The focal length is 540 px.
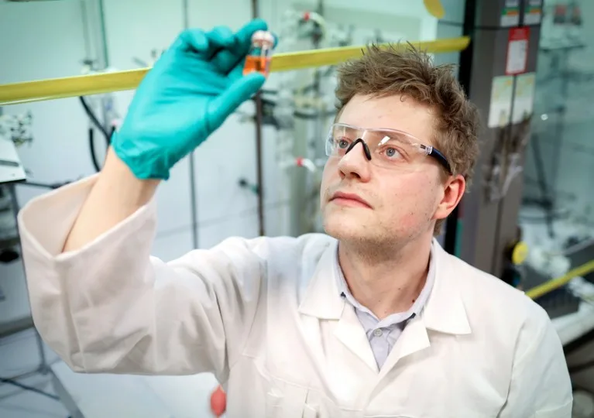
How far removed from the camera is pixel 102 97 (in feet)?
7.00

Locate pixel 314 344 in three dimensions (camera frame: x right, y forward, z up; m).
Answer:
(0.04, 1.30, -0.33)

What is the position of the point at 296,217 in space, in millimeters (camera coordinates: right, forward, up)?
(-5, 3510, -53)

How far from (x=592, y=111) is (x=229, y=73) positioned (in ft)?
8.72

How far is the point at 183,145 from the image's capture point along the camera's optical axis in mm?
986

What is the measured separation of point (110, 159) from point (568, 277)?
9.19 feet

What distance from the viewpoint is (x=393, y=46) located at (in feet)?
4.89

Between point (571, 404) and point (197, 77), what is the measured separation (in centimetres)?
124

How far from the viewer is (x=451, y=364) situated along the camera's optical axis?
129 cm

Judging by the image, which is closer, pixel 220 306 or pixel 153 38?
pixel 220 306

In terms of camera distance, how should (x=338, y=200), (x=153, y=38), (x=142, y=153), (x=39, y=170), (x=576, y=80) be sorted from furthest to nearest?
(x=576, y=80) → (x=153, y=38) → (x=39, y=170) → (x=338, y=200) → (x=142, y=153)

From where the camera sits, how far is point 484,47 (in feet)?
7.32

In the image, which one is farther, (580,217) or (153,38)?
(580,217)

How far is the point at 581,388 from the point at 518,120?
4.03 feet

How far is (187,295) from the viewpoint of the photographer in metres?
1.19

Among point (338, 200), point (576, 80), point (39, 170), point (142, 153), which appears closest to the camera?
point (142, 153)

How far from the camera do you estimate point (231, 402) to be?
138 cm

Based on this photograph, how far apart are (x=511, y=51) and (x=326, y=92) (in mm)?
1115

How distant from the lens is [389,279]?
1344 mm

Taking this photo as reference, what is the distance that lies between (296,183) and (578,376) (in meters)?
1.87

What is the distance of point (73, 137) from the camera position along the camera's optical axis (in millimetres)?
2062

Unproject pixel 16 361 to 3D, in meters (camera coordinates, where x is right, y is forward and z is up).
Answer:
(-0.81, 1.54, -0.44)

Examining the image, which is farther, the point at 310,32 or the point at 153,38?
the point at 310,32
